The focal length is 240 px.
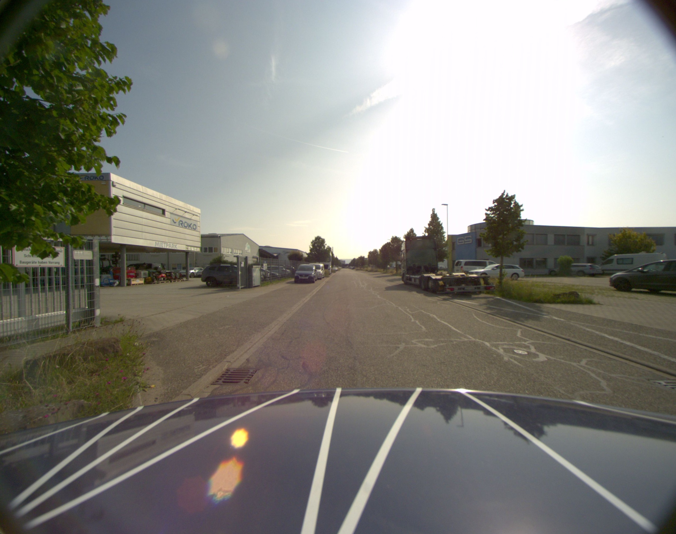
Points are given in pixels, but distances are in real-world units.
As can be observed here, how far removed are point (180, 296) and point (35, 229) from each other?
42.7 ft

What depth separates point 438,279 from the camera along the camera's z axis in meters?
13.2

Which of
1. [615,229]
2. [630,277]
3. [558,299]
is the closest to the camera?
[558,299]

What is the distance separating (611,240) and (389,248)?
29433 mm

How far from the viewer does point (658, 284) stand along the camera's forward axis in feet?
36.1

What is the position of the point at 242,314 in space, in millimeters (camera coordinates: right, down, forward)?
(-3374, 1552, 8317)

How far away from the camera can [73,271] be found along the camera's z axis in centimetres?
555

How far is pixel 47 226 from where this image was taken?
177 cm

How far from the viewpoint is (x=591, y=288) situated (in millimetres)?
15044

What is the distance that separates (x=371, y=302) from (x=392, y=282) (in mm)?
12333

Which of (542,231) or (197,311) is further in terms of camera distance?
(542,231)

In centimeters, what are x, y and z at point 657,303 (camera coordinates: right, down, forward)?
(1206, 130, 899)

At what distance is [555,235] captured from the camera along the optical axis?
110 ft

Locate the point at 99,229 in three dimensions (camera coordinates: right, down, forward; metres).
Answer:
(-1.88, -0.32, 1.87)

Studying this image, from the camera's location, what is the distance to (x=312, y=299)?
1213cm

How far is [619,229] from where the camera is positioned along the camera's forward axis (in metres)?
32.1

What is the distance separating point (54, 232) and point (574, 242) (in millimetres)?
48921

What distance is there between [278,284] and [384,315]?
13.5 meters

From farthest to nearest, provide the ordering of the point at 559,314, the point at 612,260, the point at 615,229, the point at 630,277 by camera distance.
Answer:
the point at 615,229, the point at 612,260, the point at 630,277, the point at 559,314

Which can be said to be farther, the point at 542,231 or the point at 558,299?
the point at 542,231

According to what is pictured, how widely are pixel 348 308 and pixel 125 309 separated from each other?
8.67 m

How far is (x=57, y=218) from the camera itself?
1.67 meters
